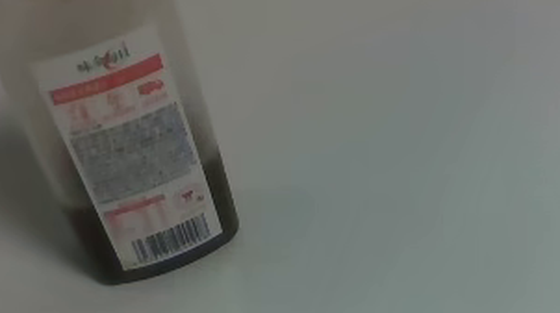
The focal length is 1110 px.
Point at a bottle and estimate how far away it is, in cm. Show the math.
Position in the image: (73, 6)
Edge pixels: (16, 108), (182, 31)
Size in the image = √((182 - 16)² + (108 - 31)²) = 183 px
Actual size ≈ 6.0 cm
Distance = focal length · actual size / size in the image = 1110 · 6.0 / 183 = 36.4 cm
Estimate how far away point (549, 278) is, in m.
0.432
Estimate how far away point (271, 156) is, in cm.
47.7
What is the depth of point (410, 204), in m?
0.458
